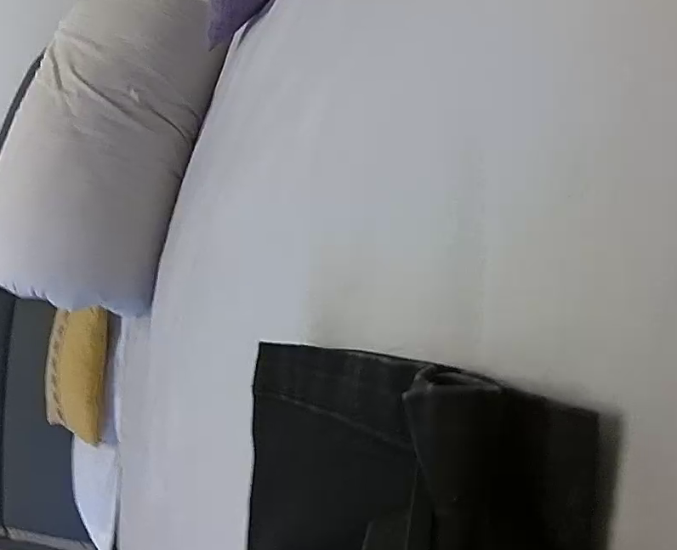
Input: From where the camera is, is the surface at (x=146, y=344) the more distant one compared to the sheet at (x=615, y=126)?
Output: Yes
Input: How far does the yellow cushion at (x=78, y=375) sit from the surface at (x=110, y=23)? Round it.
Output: It's about 87 cm.
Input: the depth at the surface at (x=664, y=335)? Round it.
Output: The camera is 9 cm from the surface at (x=664, y=335).
